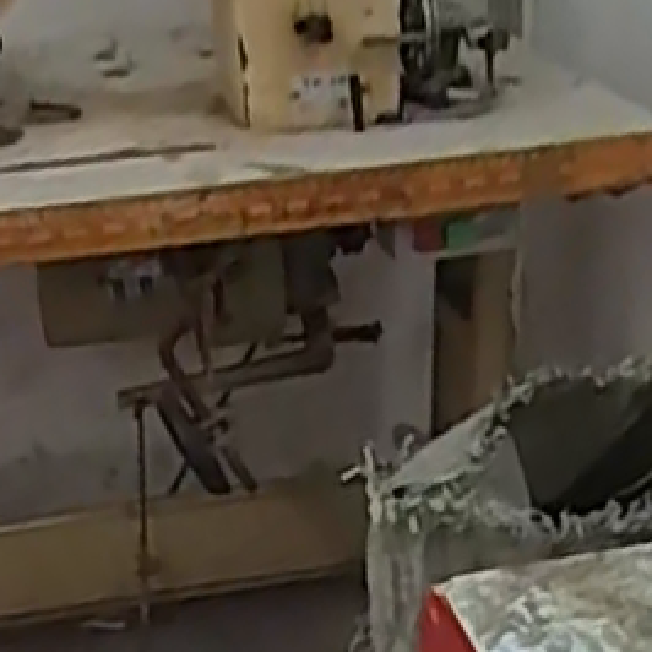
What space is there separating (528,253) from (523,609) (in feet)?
3.237

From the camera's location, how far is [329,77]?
1.075 meters

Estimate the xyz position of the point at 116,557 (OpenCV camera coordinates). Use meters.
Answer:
(-0.212, 0.234, 1.428)

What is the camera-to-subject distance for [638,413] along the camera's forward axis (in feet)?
3.195

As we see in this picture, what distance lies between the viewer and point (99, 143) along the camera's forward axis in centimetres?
105.1

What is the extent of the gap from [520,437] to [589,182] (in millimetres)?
216

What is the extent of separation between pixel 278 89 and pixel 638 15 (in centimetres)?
56.8

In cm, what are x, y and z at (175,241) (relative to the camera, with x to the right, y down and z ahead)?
(-10.3, -5.7, 98.2)

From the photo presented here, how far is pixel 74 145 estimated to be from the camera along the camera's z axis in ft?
3.471

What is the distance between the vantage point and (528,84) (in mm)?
1161

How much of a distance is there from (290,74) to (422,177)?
0.529 ft

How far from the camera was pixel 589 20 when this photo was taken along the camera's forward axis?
1.522 m

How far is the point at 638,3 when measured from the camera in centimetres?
151.2

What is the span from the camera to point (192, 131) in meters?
1.107

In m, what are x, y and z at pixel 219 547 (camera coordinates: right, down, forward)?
(-0.108, 0.226, 1.443)

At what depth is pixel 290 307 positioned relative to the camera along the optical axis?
4.420 feet

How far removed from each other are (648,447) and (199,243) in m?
0.339
